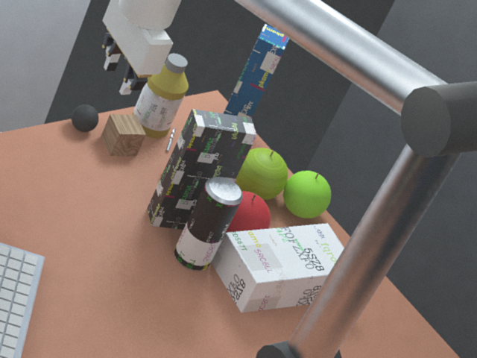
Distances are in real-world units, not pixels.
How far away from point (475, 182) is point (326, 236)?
18.88 inches

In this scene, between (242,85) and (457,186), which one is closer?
(242,85)

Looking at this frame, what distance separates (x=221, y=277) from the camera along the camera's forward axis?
6.973ft

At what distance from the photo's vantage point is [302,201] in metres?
2.255

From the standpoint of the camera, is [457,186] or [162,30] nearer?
[162,30]

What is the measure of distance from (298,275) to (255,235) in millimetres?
84

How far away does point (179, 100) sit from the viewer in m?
2.275

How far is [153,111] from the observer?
227.8 centimetres

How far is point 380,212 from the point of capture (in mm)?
1656

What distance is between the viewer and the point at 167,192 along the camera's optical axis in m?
2.119

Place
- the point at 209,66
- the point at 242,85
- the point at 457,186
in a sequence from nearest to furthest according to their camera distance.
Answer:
the point at 242,85 → the point at 457,186 → the point at 209,66

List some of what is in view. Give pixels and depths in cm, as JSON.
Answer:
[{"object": "block", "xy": [123, 135], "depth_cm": 222.0}, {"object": "box", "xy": [257, 72], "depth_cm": 230.5}]

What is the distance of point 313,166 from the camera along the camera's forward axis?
2851 millimetres

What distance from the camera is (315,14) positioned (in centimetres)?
172.2

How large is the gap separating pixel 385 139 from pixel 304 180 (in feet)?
1.572

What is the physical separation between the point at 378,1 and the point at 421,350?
7.695 ft

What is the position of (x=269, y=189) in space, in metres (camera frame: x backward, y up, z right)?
(-2.250, -0.016, 0.045)

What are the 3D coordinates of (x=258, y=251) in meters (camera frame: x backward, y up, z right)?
(-2.106, -0.098, 0.027)
